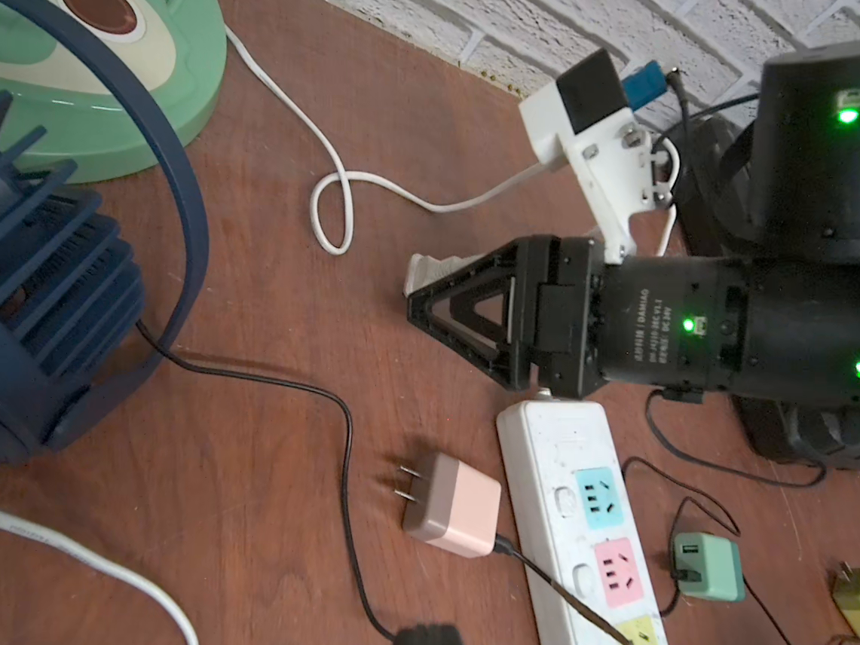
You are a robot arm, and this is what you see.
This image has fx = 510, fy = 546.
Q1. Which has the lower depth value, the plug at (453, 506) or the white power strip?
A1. Looks like the plug.

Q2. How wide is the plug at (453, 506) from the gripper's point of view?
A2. Around 2.0 inches, I'd say.

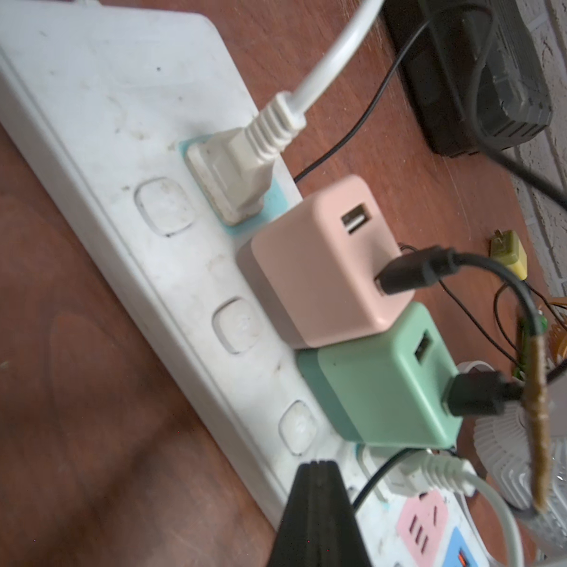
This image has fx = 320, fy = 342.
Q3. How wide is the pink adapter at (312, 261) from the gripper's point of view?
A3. Around 1.9 inches, I'd say.

